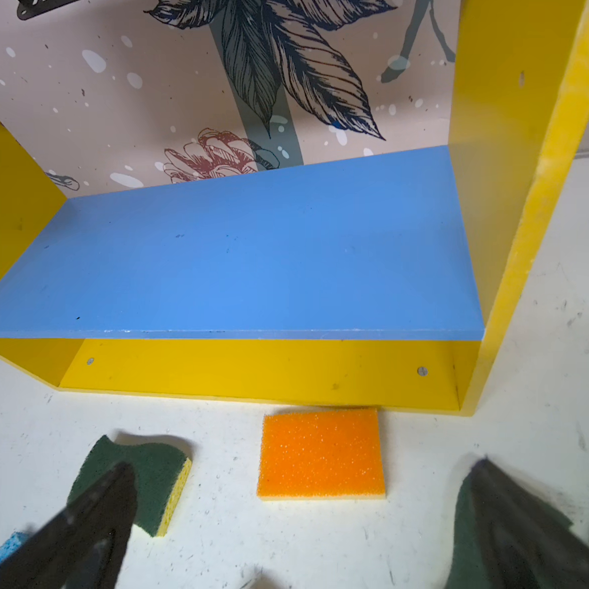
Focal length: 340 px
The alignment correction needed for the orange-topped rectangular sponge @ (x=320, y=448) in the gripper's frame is 1.5 cm right and 17.8 cm down.
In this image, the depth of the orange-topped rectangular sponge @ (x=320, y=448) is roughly 31.4 cm.
